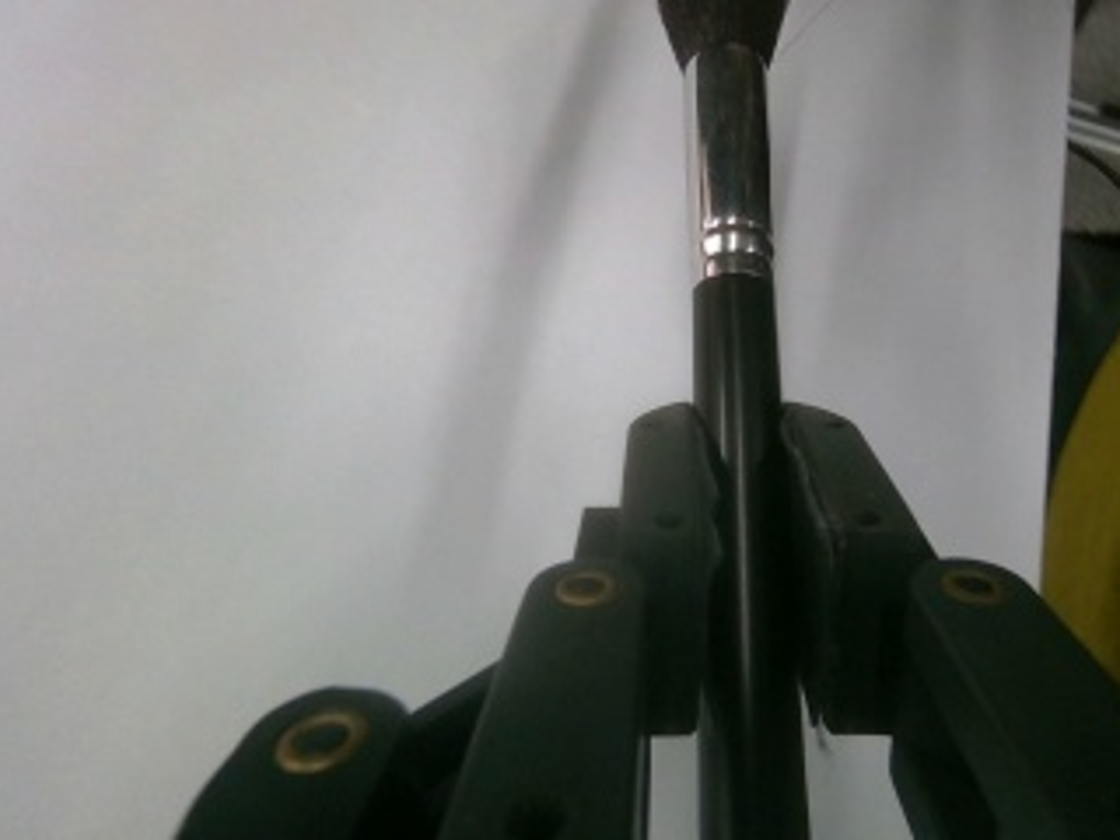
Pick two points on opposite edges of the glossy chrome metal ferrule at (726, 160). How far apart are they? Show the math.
True size: about 1.0 cm
Endpoints: (691, 162), (768, 159)
Size in pixels = sqrt((768 - 691)^2 + (162 - 159)^2) = 77 px
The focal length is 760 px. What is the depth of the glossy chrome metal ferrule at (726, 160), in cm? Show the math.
Depth = focal length * true size / size in pixels = 760 * 1.0 / 77 = 9.9 cm
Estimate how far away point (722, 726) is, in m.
0.083
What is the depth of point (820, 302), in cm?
19.1
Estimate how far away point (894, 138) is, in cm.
21.7
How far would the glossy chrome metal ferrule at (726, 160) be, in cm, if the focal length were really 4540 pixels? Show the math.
Depth = focal length * true size / size in pixels = 4540 * 1.0 / 77 = 59.0 cm
